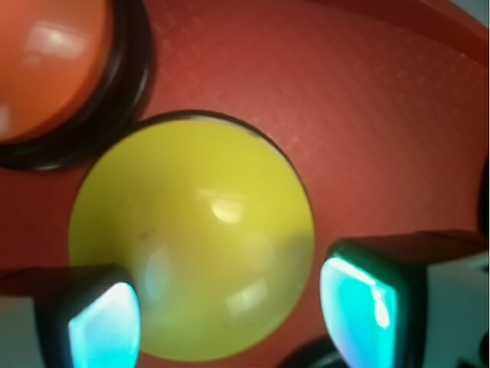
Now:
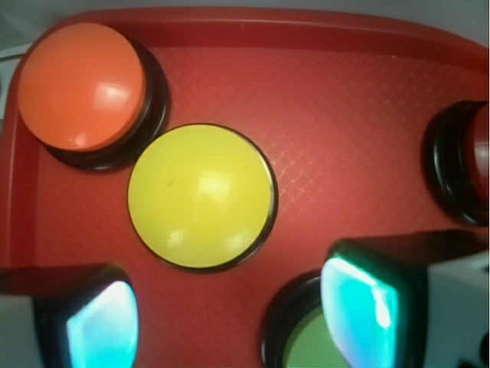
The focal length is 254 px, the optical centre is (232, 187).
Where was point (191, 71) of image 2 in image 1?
[193, 20]
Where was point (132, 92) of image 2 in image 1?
[89, 40]
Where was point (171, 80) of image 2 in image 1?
[160, 31]
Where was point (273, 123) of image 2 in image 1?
[307, 118]
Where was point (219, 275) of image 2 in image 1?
hidden
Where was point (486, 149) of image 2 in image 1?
out of view
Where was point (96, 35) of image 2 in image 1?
out of view
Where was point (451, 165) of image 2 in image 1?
out of view
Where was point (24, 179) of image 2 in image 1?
out of view
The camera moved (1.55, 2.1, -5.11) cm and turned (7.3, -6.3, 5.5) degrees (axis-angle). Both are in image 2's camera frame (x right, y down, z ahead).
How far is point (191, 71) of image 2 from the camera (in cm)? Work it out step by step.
In image 1: (193, 20)
Lens distortion: too large to triangulate
Estimated depth ≈ 15.6 cm
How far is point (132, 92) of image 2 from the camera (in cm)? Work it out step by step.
In image 1: (89, 40)
Lens distortion: too large to triangulate
Estimated depth ≈ 12.5 cm
